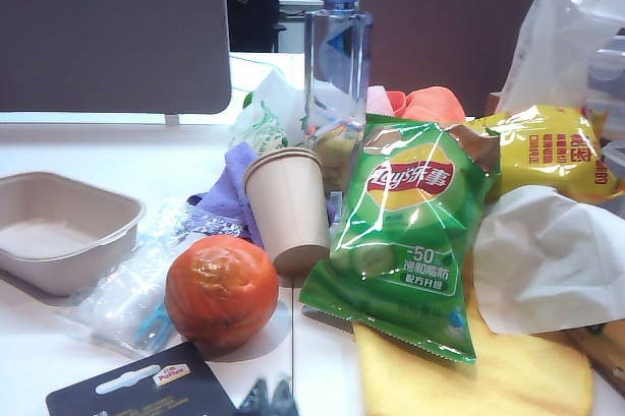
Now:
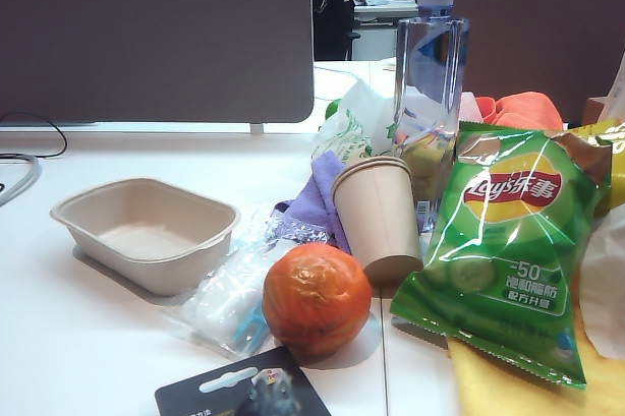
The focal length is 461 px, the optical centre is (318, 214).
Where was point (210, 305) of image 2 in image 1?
[109, 304]
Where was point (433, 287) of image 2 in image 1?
[338, 274]
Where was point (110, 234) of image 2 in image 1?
[2, 233]
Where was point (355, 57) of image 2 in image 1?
[282, 49]
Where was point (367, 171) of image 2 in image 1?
[277, 162]
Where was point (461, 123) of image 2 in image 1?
[368, 115]
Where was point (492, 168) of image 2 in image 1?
[392, 158]
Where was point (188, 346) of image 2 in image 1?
[88, 347]
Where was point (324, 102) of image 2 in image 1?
[241, 93]
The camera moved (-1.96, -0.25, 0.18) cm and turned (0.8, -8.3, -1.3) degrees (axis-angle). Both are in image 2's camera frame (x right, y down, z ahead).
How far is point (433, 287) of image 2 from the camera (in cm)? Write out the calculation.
Same point in image 1: (338, 274)
Lens distortion: small
Without the rotation = (338, 274) rotated by (-0.8, 8.3, 1.3) degrees = (404, 283)
Disparity in x = 404 - 433 = -29 px
Pixels from centre = 404 - 318 = 86 px
Depth = (focal length · move right - pixels from centre · move ahead) / disparity = (461 · (-1.96) - 86 · 0.18) / (-29) = (-903.56 - 15.48) / (-29) = -919.04 / (-29) = 31.7 cm
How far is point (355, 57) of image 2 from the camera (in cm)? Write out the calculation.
Same point in image 1: (282, 49)
Lens distortion: small
Without the rotation = (282, 49) rotated by (-0.8, 8.3, 1.3) degrees = (353, 56)
Disparity in x = 353 - 355 = -2 px, too small to triangulate
Depth by eye ≈ 304.8 cm
